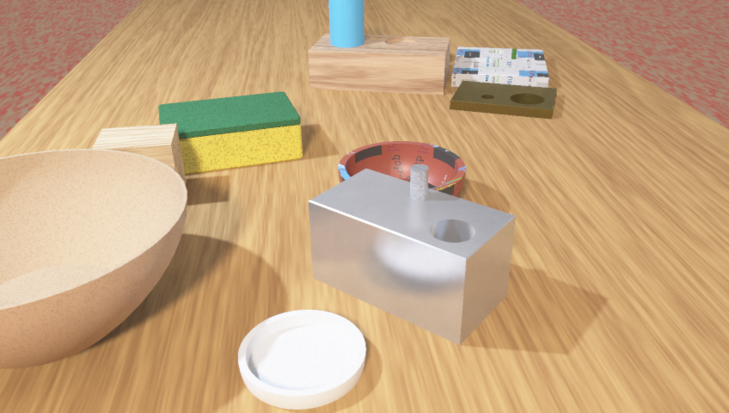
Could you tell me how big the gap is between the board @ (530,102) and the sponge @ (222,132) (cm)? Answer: Around 14.9 cm
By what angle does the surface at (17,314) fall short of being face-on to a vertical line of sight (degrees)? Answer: Around 81 deg
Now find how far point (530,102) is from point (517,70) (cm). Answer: Around 6.0 cm
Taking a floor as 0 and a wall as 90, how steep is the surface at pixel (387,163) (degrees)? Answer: Around 72 deg
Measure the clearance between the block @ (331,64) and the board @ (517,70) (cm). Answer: Around 0.5 cm
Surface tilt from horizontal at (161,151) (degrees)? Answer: Around 90 deg
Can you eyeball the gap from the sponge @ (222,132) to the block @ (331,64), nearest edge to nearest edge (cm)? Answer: Around 11.2 cm
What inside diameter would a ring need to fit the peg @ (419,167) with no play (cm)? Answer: Around 0.9 cm
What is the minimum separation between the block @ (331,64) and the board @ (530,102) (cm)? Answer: Around 1.4 cm
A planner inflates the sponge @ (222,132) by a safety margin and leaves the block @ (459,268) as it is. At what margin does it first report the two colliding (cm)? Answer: Around 12.7 cm
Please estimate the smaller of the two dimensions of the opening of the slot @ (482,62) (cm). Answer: Around 1.8 cm
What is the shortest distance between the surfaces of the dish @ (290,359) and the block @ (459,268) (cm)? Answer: Around 2.5 cm
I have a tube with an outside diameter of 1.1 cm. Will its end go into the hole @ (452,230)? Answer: Yes
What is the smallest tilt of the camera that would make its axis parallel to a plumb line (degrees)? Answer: Around 61 deg
